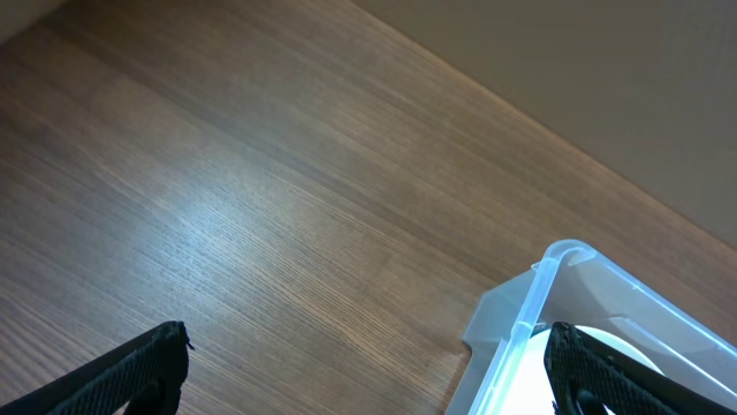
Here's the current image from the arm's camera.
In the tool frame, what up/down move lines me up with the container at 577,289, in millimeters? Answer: Go 138 mm down.
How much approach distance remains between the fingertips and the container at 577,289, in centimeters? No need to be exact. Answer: Around 19 cm to go.
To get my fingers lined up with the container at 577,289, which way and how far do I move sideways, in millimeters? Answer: Should be 185 mm right.
